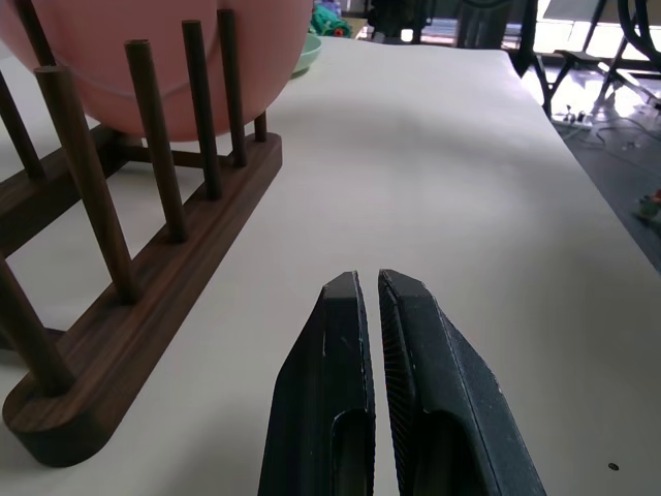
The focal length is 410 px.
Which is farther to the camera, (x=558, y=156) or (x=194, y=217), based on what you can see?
(x=558, y=156)

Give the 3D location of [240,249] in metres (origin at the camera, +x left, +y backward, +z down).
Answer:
(0.049, -0.216, -0.001)

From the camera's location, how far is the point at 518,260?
8.56 inches

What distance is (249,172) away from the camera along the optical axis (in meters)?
0.246

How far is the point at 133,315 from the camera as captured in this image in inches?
5.98

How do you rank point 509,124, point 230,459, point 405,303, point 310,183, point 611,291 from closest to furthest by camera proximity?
point 405,303 < point 230,459 < point 611,291 < point 310,183 < point 509,124

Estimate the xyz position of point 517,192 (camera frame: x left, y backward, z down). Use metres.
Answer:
(-0.128, -0.278, -0.040)

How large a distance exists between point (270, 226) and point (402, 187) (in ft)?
0.320

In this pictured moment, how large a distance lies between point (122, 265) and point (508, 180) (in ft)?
0.839

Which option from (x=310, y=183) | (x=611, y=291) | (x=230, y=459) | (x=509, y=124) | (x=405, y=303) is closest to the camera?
(x=405, y=303)

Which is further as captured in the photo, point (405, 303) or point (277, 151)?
point (277, 151)

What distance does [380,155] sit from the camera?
1.028 ft

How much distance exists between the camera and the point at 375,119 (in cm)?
37.2

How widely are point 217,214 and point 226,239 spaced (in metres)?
0.014

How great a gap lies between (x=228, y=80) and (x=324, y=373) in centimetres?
19.5

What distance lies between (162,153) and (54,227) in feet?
0.356

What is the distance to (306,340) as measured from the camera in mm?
76

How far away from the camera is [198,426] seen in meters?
0.138

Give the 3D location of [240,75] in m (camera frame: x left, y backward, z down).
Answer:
(0.051, -0.223, -0.097)

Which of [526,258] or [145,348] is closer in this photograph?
[145,348]

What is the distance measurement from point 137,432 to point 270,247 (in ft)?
0.358

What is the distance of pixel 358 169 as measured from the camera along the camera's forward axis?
292 millimetres

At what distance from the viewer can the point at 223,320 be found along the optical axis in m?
0.176
